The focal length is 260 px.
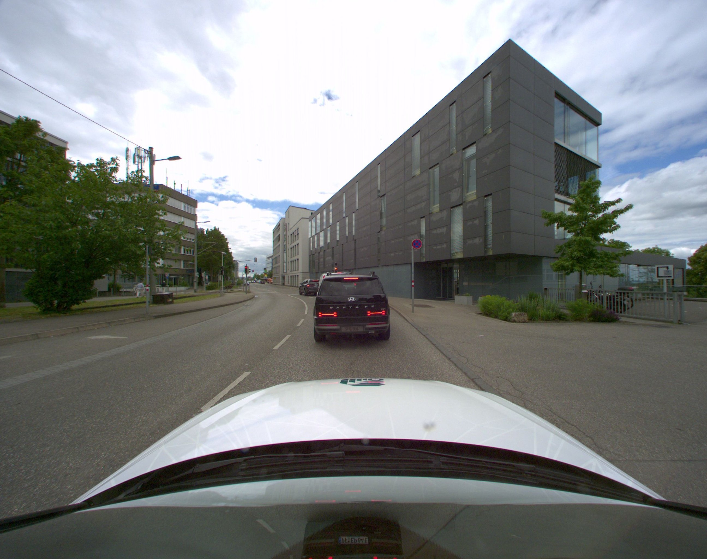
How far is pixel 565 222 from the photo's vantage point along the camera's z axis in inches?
408

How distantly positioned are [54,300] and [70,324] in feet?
12.0

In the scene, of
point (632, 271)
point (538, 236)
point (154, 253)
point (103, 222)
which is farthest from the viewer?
point (632, 271)

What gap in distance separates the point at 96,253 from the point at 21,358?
7.68m

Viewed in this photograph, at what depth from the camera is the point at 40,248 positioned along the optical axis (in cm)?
897

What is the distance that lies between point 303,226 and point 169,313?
148ft

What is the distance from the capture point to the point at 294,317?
1111cm

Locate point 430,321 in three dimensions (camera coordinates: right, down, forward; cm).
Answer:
(238, 143, 881)

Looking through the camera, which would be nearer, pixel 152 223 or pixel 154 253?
pixel 152 223

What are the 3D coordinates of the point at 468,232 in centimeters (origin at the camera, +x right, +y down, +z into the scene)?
(635, -262, 1529)

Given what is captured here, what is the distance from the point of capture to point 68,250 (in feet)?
31.8

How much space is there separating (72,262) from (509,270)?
22017 mm

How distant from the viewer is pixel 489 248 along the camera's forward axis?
1419 cm

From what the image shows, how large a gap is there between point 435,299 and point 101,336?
17961 millimetres

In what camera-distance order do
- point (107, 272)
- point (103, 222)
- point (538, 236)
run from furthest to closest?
point (538, 236)
point (107, 272)
point (103, 222)

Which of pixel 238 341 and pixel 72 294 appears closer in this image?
pixel 238 341

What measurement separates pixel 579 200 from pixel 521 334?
731 cm

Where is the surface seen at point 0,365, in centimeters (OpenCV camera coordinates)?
(-691, 166, 511)

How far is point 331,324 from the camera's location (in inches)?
232

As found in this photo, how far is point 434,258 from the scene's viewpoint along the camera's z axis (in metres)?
17.9

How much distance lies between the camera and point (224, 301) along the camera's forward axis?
19681mm

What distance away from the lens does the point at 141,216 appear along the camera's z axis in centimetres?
1211
